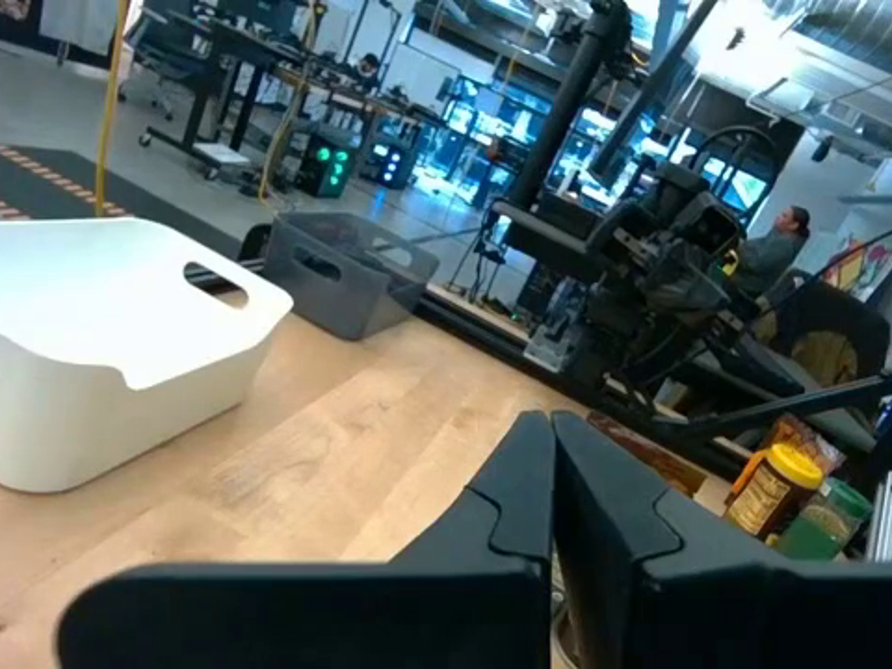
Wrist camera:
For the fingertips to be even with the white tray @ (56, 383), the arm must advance 14.1 centimeters.
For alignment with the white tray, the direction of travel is left.
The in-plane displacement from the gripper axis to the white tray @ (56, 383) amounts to 19.7 centimeters left and 5.1 centimeters down.
